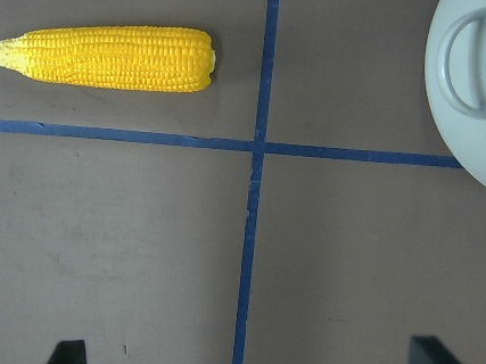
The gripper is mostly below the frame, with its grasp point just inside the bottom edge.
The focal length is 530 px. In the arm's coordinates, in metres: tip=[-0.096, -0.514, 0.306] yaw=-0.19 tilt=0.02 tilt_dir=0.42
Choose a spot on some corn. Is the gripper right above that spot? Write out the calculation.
Corn: pixel (116, 57)
Going straight down, the gripper lands at: (210, 194)
Error right in the image ≈ -0.073 m
Error up in the image ≈ 0.114 m
Image right, in the arm's axes = (cos(yaw), sin(yaw)) = (cos(-0.19), sin(-0.19)) = (0.982, -0.189)
Image up, in the arm's axes = (-sin(yaw), cos(yaw)) = (0.189, 0.982)
Move = error right * image right + error up * image up = -0.073 * (0.982, -0.189) + 0.114 * (0.189, 0.982) = (-0.050, 0.126) m
Goal = tip + move = (-0.096, -0.514) + (-0.050, 0.126) = (-0.146, -0.388) m
Length of the move = sqrt((-0.050)^2 + 0.126^2) = 0.136 m
Lined up (within 0.02 m)? 0.136 >= 0.02, so no
